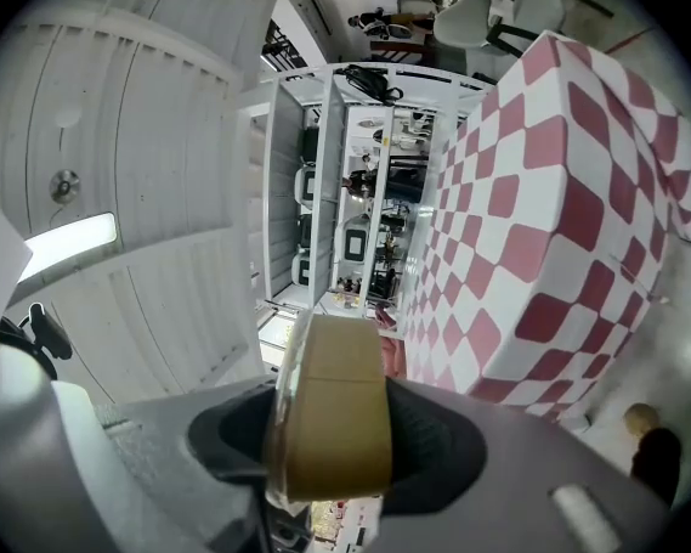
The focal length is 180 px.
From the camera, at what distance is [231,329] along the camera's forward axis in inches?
112.47

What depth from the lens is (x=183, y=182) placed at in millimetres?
1564

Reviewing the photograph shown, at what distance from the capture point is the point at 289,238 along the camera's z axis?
6.640 feet

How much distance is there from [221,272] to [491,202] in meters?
3.089

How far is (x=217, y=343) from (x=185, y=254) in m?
1.589

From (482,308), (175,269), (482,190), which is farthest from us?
(175,269)

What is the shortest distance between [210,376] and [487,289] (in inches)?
141.36

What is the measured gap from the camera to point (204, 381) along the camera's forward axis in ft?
7.251

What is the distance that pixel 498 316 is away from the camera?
24.6 centimetres

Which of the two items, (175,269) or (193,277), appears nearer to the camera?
(175,269)

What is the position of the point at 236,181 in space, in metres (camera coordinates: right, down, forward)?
(-1.438, -1.289, 2.079)

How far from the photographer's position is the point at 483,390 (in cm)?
24.8

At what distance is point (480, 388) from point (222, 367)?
3.582 m

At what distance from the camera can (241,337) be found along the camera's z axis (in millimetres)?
3096

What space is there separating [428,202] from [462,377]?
1.633m

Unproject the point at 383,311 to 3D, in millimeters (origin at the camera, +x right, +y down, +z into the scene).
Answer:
(435, 402, 2065)

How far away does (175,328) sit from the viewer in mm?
1735

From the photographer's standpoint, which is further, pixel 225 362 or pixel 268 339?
pixel 268 339

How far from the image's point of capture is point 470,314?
33.7 cm

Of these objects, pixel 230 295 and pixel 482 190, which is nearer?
pixel 482 190

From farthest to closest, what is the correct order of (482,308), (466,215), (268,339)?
(268,339)
(466,215)
(482,308)

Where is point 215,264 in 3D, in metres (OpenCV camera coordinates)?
(-1.900, -0.199, 2.331)

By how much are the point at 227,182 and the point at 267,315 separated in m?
6.236
